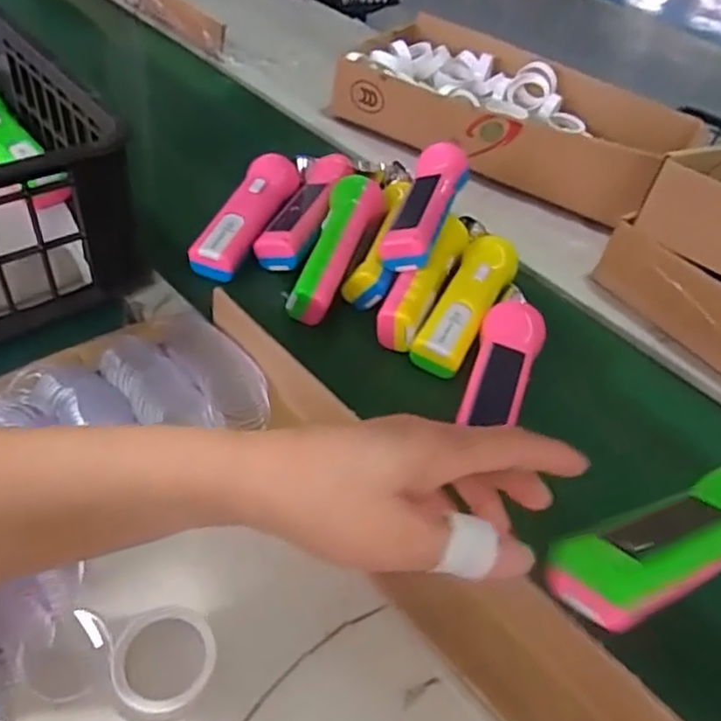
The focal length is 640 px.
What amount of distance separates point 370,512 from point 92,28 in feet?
3.899

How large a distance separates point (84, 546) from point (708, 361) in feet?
1.720

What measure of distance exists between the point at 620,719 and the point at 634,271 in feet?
1.328

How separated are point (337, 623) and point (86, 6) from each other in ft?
3.729

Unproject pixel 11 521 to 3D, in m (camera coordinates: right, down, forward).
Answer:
(-0.128, 0.059, 0.234)

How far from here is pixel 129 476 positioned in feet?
0.780

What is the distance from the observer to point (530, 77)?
84.4cm

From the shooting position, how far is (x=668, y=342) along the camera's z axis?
591 mm

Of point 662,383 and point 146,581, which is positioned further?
point 662,383

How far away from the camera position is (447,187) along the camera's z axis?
59.5cm

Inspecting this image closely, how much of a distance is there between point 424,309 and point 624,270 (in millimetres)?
217

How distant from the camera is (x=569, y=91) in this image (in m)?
0.819

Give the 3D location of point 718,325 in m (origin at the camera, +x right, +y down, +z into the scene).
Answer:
(0.312, -0.030, 0.558)

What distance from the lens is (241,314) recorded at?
476mm

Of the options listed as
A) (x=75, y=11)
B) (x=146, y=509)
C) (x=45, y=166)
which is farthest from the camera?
(x=75, y=11)

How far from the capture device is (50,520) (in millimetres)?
237

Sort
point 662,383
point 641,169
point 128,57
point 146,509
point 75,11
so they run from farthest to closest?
1. point 75,11
2. point 128,57
3. point 641,169
4. point 662,383
5. point 146,509

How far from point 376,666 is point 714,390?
381 mm

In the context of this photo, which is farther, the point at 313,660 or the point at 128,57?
the point at 128,57

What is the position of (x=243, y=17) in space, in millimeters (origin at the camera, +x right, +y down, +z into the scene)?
(-214, -628, 1177)

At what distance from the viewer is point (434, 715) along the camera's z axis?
1.117 feet

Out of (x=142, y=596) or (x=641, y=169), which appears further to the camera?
(x=641, y=169)

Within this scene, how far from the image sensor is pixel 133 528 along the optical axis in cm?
25.3
